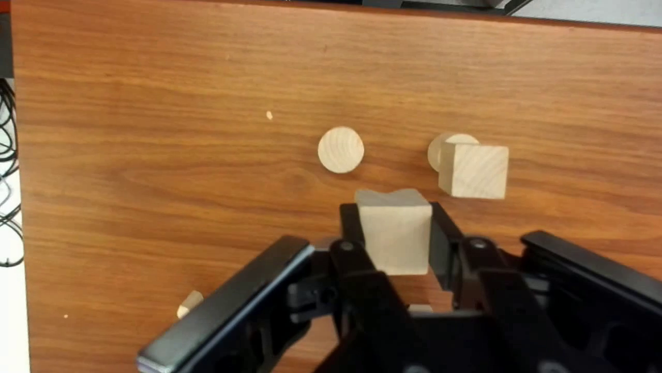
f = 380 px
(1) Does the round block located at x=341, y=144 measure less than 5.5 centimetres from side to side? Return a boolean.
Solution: true
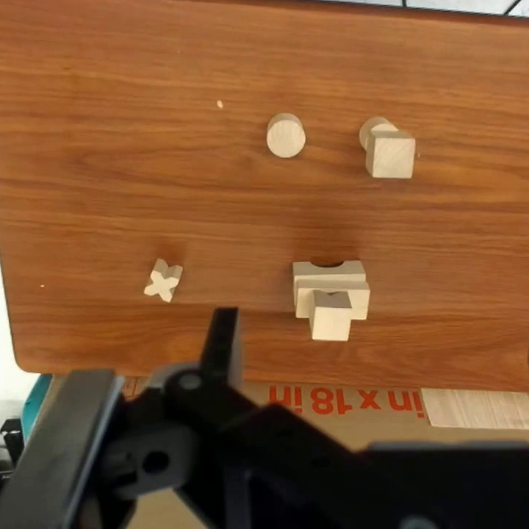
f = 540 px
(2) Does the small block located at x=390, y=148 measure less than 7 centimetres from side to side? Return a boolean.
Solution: true
